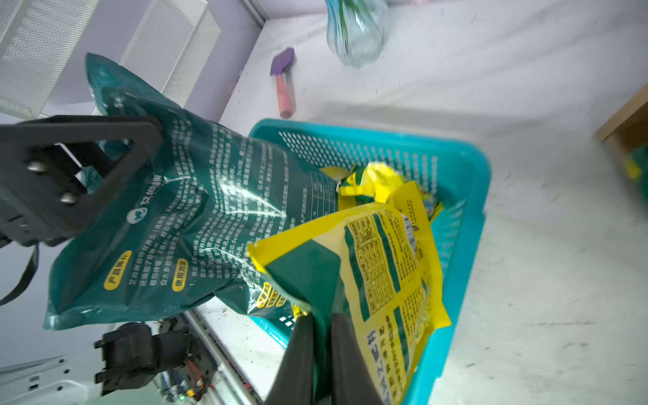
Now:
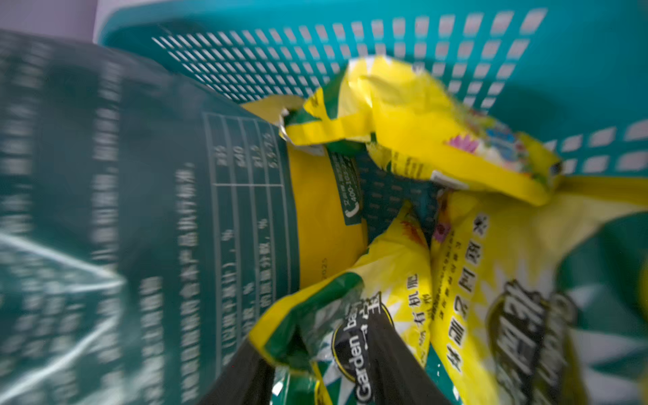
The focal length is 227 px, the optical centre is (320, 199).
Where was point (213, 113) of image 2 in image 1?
[312, 172]
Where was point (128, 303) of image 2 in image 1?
[287, 223]
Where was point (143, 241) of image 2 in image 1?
[292, 207]
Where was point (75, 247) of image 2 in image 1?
[278, 203]
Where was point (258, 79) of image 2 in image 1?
[324, 156]
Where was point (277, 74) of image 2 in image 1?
[335, 156]
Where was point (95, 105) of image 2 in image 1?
[285, 165]
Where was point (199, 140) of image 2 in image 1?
[309, 180]
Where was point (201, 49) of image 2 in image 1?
[301, 140]
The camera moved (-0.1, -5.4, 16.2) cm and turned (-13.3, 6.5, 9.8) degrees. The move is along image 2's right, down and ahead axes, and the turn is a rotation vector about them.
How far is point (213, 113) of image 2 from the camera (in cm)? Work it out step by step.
Match in image 1: (312, 172)
Lens distortion: small, but non-square pixels can throw off triangulation
Depth by eye ≈ 10.5 cm
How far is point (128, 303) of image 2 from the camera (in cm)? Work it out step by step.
Match in image 1: (287, 223)
Lens distortion: small
With the camera's turn undone = (287, 223) rotated by (13.3, -6.5, -9.8) degrees = (260, 178)
Disparity in x = 260 − 128 = 132 px
Pixels from centre = 260 − 320 = -60 px
Depth = (focal length × move right − pixels from centre × move ahead) / disparity = (227 × (-0.1) − (-60) × 16.2) / 132 = (-22.7 − (-972)) / 132 = 949.3 / 132 = 7.2 cm
